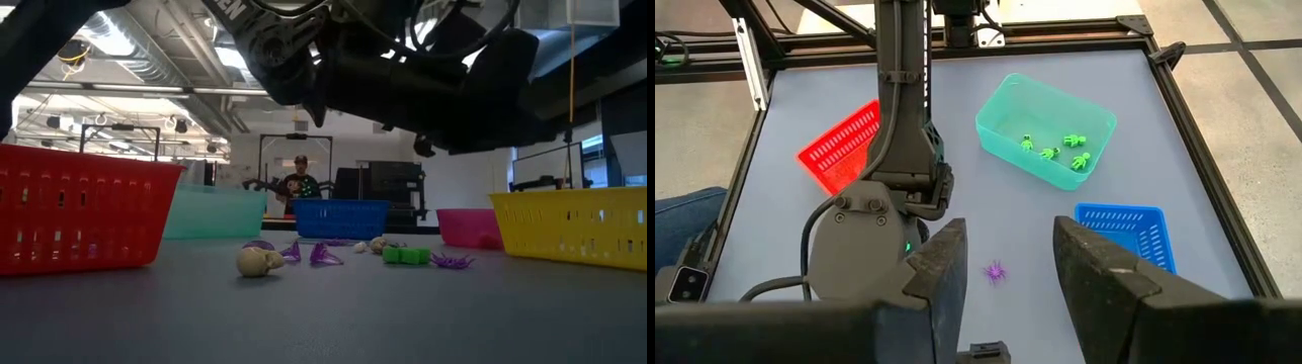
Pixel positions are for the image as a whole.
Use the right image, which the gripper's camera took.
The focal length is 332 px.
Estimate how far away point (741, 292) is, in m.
0.433
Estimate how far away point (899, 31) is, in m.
0.234
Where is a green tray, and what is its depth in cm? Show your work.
Location: (1049, 146)
Edges: (987, 100), (1099, 156)
Size in pixels = √((1099 − 987)² + (156 − 100)²) = 125 px
Physical size ≈ 19.8 cm
Depth = focal length × physical size / size in pixels = 332 × 19.8 / 125 = 52.6 cm
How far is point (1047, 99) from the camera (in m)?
0.552
